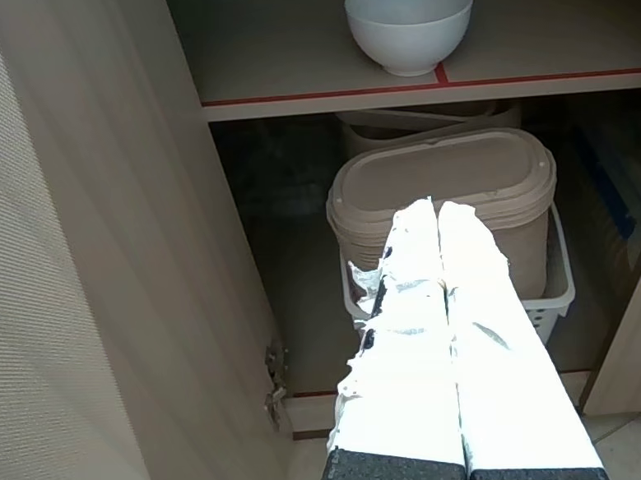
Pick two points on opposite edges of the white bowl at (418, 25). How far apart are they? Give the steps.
Physical size: about 10.3 cm
Endpoints: (350, 25), (466, 25)
Size in the image = 466 - 350 = 116 px
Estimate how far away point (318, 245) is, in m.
0.93
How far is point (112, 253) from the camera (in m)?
0.31
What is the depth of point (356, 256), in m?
0.58
